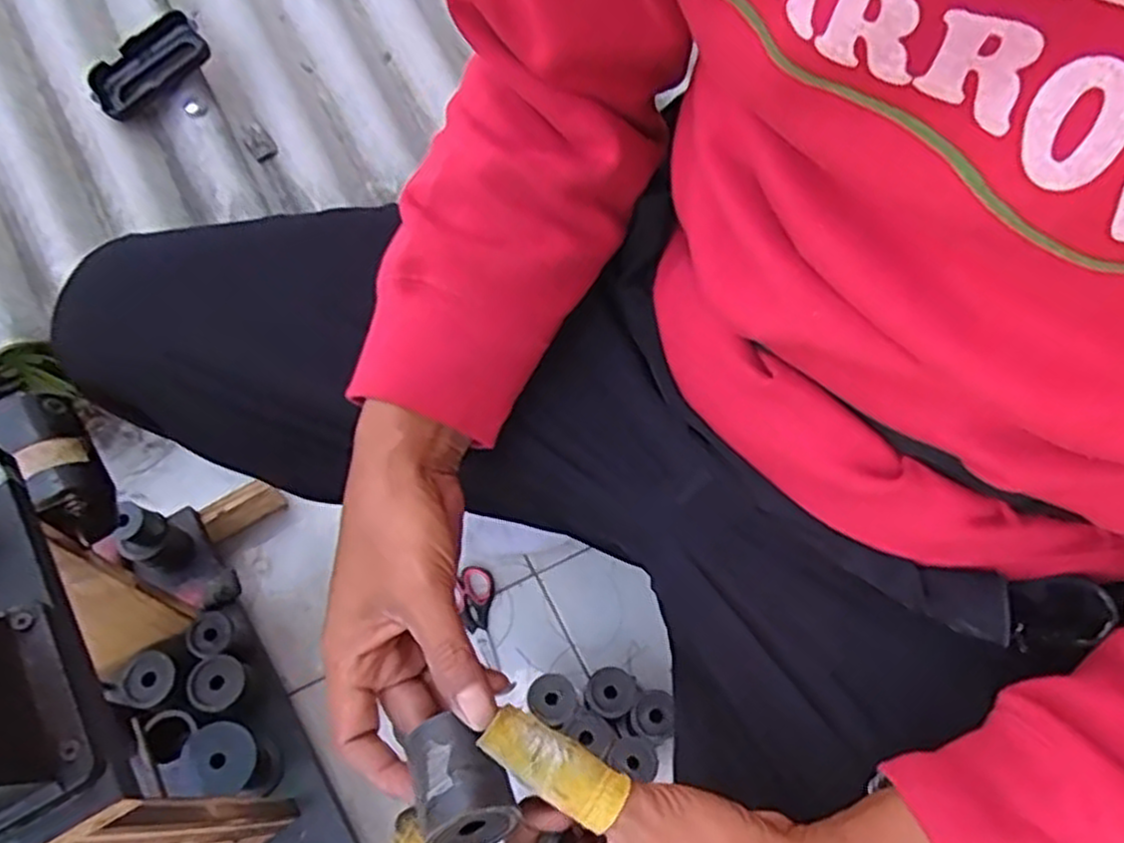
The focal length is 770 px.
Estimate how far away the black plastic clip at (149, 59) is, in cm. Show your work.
Edges: (95, 102), (197, 28)
Physical span ~ 11.3 cm
Apparent span = sqrt((197 - 95)**2 + (102 - 28)**2) = 126 px
Distance = focal length * physical span / apparent span = 770 * 11.3 / 126 = 69.1 cm
